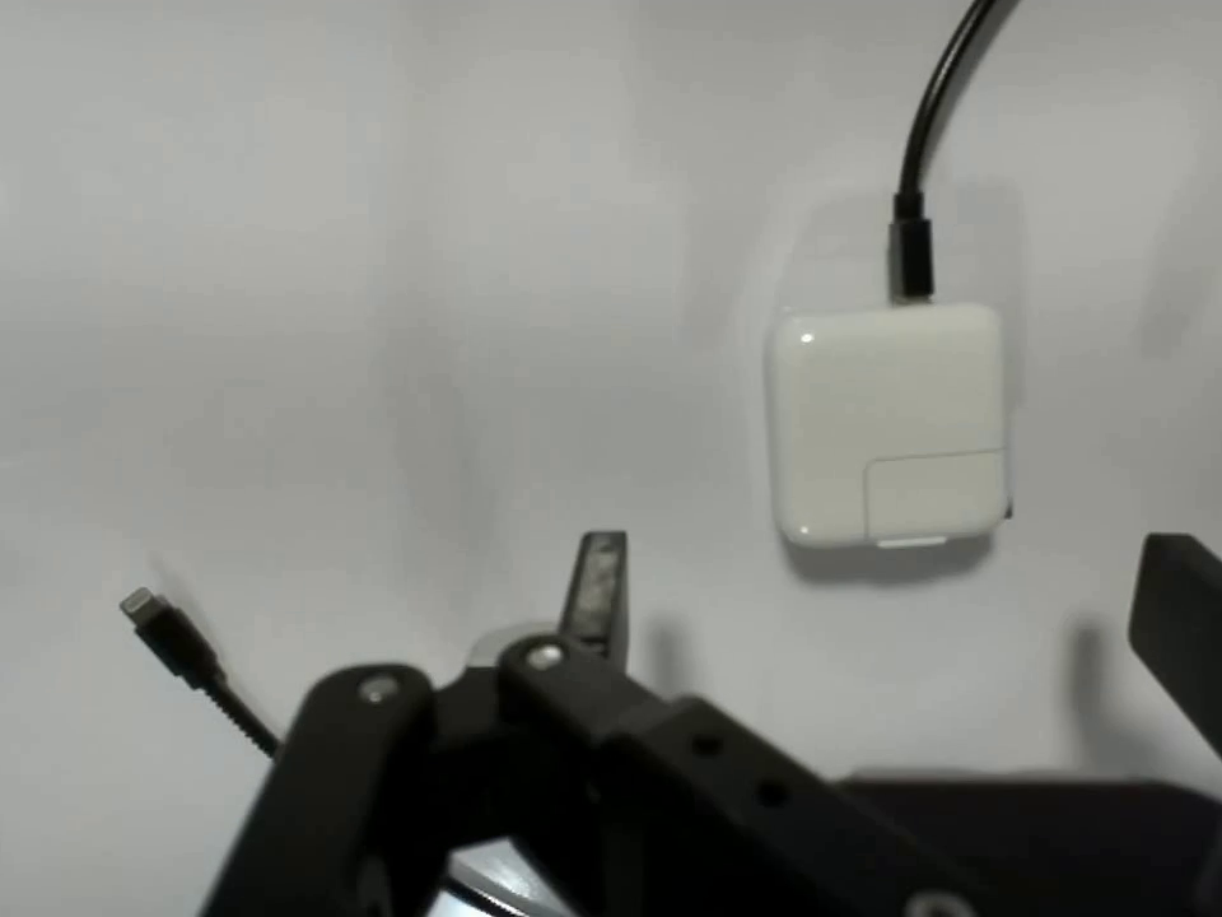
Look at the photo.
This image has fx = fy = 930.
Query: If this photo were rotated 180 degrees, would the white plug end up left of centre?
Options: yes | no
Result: yes
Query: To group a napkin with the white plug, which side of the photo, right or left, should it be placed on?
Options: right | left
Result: right
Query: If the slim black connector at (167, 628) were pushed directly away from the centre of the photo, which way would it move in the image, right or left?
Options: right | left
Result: left
